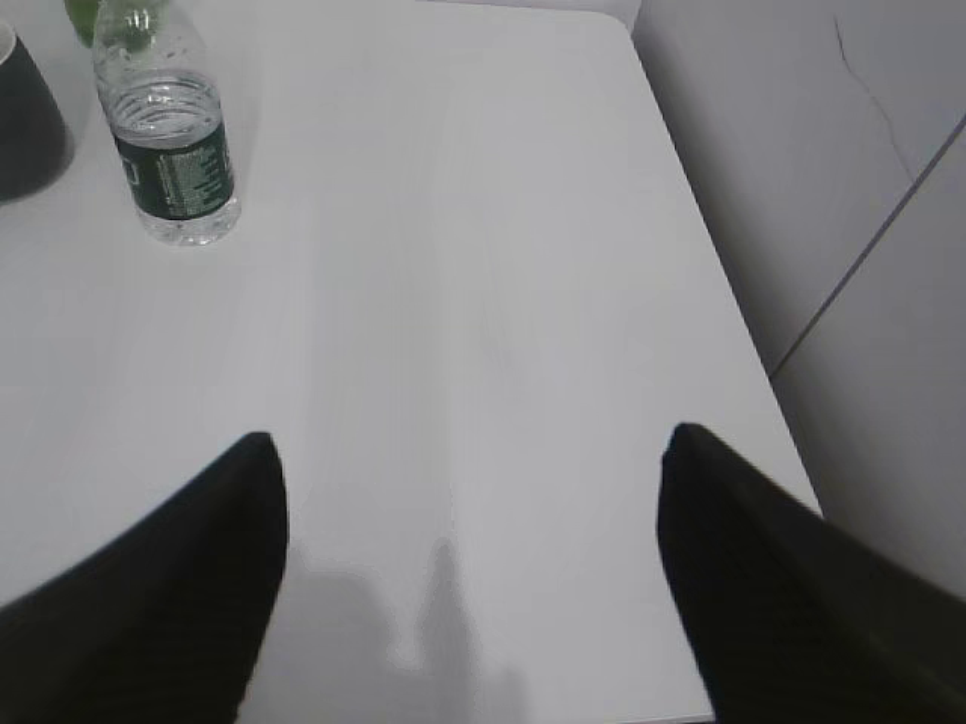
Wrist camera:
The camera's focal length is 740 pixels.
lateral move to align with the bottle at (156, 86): left: 15.3 centimetres
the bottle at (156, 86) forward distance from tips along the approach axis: 28.8 centimetres
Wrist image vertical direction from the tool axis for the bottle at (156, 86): up
